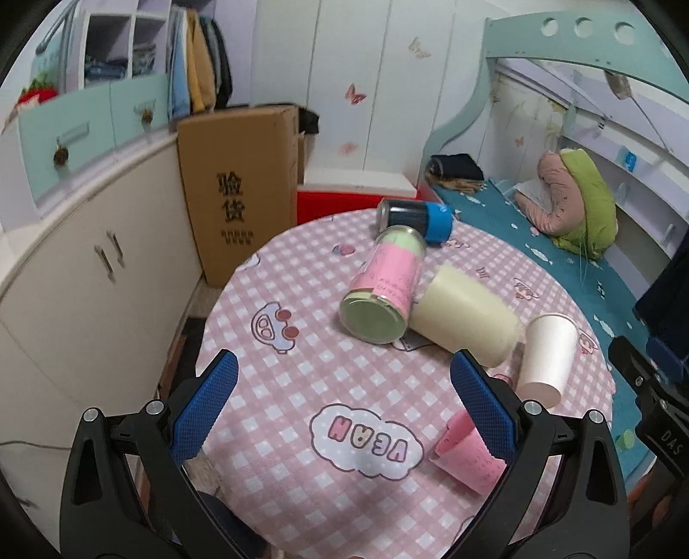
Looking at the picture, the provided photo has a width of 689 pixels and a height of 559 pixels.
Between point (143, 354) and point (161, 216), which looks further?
point (161, 216)

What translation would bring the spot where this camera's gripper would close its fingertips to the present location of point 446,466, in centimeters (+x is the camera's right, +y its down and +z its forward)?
(7.1, 9.9, 1.1)

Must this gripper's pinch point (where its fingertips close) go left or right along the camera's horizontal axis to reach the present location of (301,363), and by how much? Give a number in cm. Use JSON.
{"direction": "left", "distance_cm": 4.2}

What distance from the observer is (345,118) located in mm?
1393

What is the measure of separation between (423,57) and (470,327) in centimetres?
167.0

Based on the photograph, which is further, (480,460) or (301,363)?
(301,363)

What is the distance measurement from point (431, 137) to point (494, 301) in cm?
160.1

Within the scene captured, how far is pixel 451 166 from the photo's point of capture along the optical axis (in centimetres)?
137.4

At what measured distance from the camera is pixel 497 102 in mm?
1269

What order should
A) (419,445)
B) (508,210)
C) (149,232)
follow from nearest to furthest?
1. (419,445)
2. (149,232)
3. (508,210)

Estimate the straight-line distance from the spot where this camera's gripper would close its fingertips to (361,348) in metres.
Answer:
0.137

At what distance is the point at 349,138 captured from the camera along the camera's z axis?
148.1 cm

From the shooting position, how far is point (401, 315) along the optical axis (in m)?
0.232

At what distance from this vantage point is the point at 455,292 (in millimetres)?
230

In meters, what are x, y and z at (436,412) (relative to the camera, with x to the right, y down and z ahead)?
(0.084, 0.125, 0.211)

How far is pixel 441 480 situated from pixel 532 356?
0.494ft

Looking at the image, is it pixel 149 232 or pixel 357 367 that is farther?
pixel 149 232

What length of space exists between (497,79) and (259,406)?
202.0cm

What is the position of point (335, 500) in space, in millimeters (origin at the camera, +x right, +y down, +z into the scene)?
(-7, 169, 147)

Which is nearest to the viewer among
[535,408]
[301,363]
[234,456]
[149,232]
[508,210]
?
[535,408]

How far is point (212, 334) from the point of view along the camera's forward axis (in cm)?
25.2

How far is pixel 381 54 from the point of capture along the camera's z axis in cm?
111.9

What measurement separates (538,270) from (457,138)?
145.1 cm

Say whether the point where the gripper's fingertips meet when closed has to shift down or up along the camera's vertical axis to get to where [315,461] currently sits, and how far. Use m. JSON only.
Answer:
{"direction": "down", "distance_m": 0.111}

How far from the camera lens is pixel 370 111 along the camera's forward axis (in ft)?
4.488

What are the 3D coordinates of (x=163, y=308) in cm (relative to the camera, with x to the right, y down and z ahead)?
(-70.1, 12.4, 84.4)

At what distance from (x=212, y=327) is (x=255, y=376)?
0.260 ft
